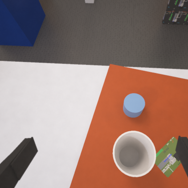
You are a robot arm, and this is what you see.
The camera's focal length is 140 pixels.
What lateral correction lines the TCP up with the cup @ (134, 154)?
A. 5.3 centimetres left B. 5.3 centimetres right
B
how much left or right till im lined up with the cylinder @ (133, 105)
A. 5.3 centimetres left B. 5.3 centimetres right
B
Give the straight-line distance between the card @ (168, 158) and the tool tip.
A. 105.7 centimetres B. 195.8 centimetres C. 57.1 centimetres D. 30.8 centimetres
D
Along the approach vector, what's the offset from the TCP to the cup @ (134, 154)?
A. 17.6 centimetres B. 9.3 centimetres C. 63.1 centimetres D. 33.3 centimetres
A
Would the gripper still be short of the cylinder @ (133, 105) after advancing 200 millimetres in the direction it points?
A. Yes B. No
A
